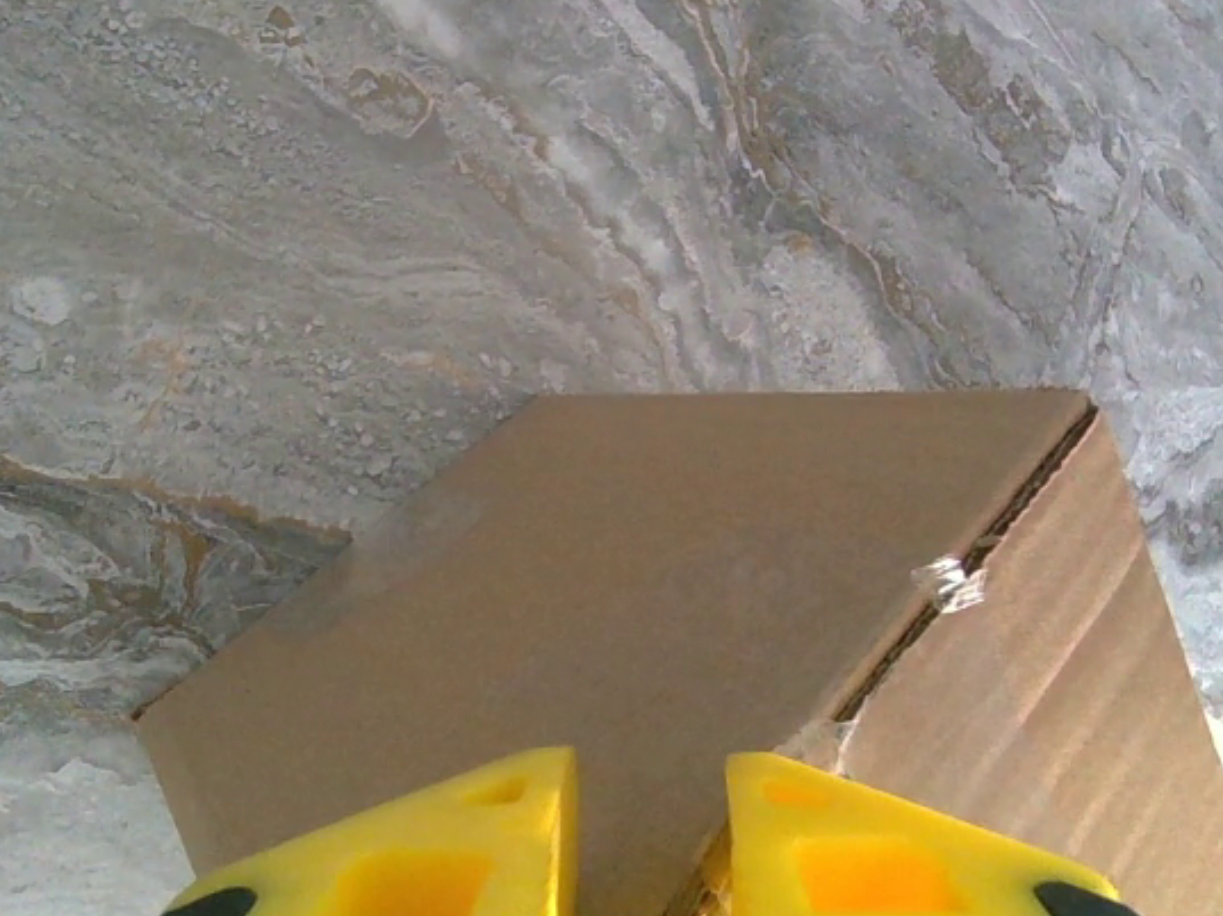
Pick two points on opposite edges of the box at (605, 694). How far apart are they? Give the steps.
Actual size ≈ 20.7 cm
Endpoints: (167, 693), (1196, 697)
Size in the image = sqrt((1196 - 167)^2 + (697 - 693)^2) = 1029 px
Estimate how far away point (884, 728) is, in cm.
10.2
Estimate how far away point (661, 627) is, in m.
0.124
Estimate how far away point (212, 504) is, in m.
0.212
